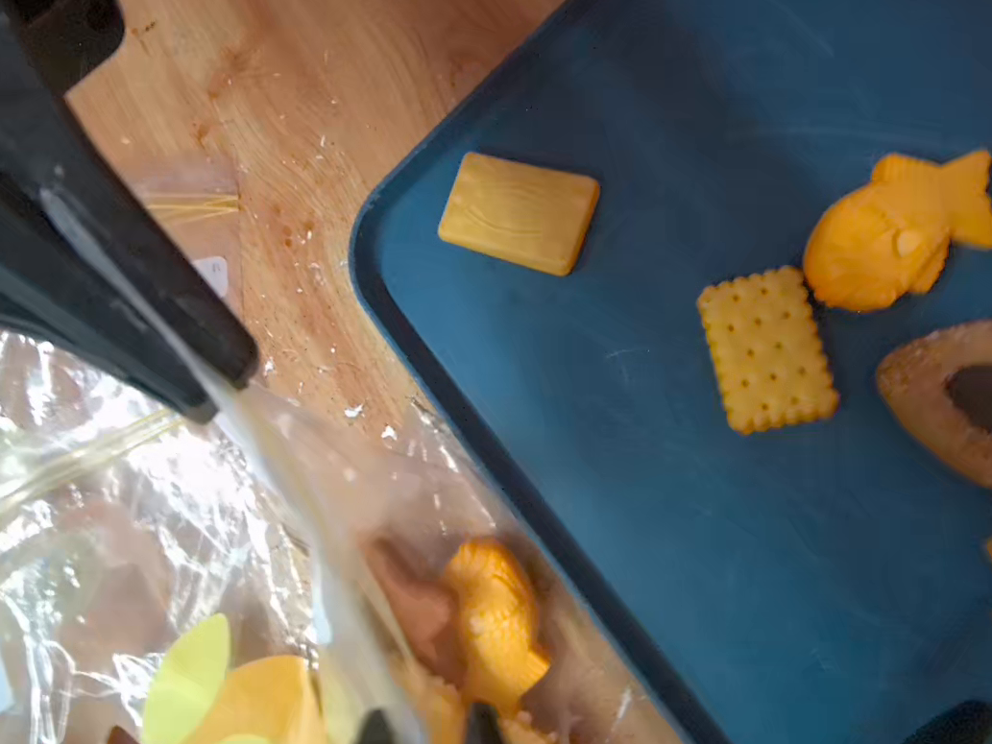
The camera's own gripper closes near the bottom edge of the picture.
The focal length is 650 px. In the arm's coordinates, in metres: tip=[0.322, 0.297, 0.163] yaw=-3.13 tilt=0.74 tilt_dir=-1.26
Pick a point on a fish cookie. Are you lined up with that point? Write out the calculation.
Fish cookie: pixel (490, 611)
Spot straight below the gripper: (535, 626)
Gap right in the picture ≈ -0.015 m
Gap up in the picture ≈ 0.004 m
Picture right, in the arm's axes = (cos(yaw), sin(yaw)) = (cos(-3.13), sin(-3.13)) = (-1.000, -0.012)
Picture up, in the arm's axes = (-sin(yaw), cos(yaw)) = (0.012, -1.000)
Move = gap right * picture right + gap up * picture up = -0.015 * (-1.000, -0.012) + 0.004 * (0.012, -1.000) = (0.015, -0.004) m
Target = tip + move = (0.322, 0.297) + (0.015, -0.004) = (0.337, 0.293) m
Length of the move = sqrt(0.015^2 + (-0.004)^2) = 0.016 m
Lined up (within 0.02 m)? 0.016 < 0.02, so yes
